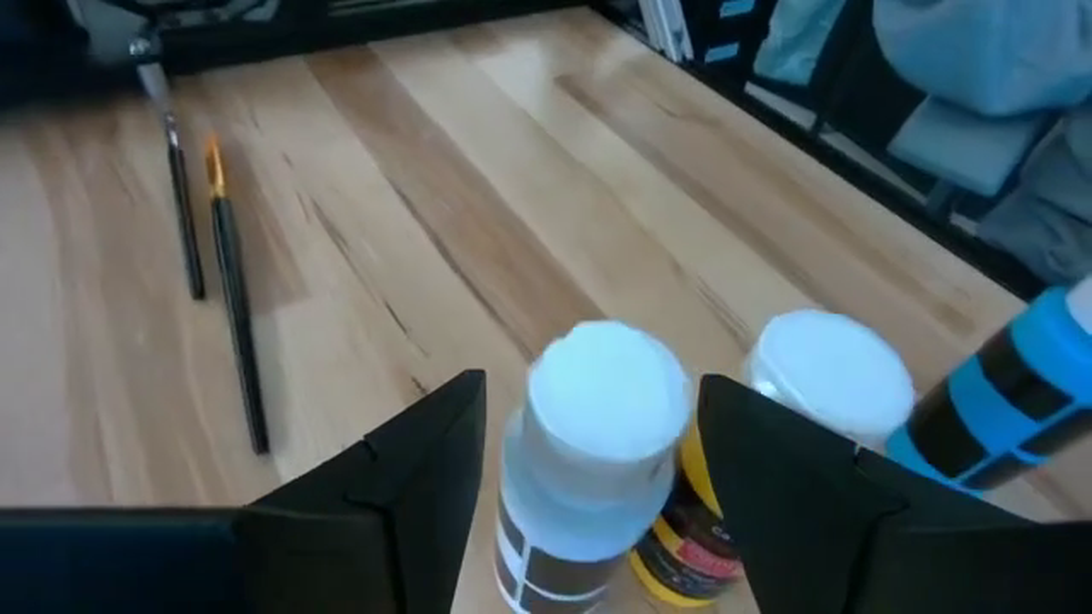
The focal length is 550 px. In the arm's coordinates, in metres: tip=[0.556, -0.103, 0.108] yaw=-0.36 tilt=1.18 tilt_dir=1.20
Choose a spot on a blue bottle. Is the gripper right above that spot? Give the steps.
Blue bottle: at (1007, 411)
Spot straight below the gripper: (600, 407)
Gap right in the image ≈ 0.121 m
Gap up in the image ≈ 0.026 m
Image right, in the arm's axes = (cos(yaw), sin(yaw)) = (cos(-0.36), sin(-0.36)) = (0.936, -0.352)
Image up, in the arm's axes = (-sin(yaw), cos(yaw)) = (0.352, 0.936)
Move = gap right × image right + gap up × image up = 0.121 × (0.936, -0.352) + 0.026 × (0.352, 0.936) = (0.122, -0.018) m
Goal = tip + move = (0.556, -0.103) + (0.122, -0.018) = (0.678, -0.121) m
Distance to move = √(0.122² + (-0.018)²) = 0.123 m
Lined up (within 0.02 m)? 0.123 ≥ 0.02, so no
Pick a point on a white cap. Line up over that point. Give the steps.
White cap: at (824, 367)
Spot straight below the gripper: (600, 407)
Gap right in the image ≈ 0.037 m
Gap up in the image ≈ -0.005 m, after correcting for the viewing angle (in raw pixels, the point is above the landing spot)
Image right, in the arm's axes = (cos(yaw), sin(yaw)) = (cos(-0.36), sin(-0.36)) = (0.936, -0.352)
Image up, in the arm's axes = (-sin(yaw), cos(yaw)) = (0.352, 0.936)
Move = gap right × image right + gap up × image up = 0.037 × (0.936, -0.352) + (-0.005) × (0.352, 0.936) = (0.033, -0.018) m
Goal = tip + move = (0.556, -0.103) + (0.033, -0.018) = (0.589, -0.121) m
Distance to move = √(0.033² + (-0.018)²) = 0.038 m
Lined up already (within 0.02 m)? 0.038 ≥ 0.02, so no
